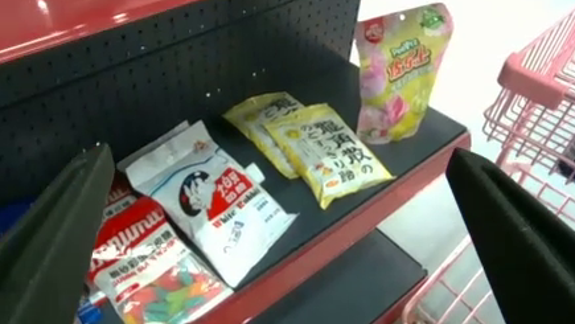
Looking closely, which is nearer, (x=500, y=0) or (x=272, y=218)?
(x=272, y=218)

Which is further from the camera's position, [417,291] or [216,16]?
[417,291]

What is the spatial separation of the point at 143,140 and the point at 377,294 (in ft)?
1.97

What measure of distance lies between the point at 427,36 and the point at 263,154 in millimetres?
301

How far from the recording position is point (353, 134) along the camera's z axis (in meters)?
0.71

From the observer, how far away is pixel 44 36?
19.4cm

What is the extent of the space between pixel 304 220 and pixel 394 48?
28.4 cm

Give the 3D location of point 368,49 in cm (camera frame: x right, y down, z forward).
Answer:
(11.4, -15.9, 63.7)

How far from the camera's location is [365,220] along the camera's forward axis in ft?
2.10

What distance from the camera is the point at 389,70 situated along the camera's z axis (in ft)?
2.16

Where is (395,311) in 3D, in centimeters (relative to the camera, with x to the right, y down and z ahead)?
(23.4, 32.5, 94.4)

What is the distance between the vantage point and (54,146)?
1.851 feet

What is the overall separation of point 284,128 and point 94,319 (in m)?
0.39

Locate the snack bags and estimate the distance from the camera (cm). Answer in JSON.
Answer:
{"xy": [212, 205], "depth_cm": 55.8}

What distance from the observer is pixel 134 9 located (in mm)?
217

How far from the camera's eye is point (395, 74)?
26.24 inches

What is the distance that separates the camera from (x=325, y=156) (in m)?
0.66
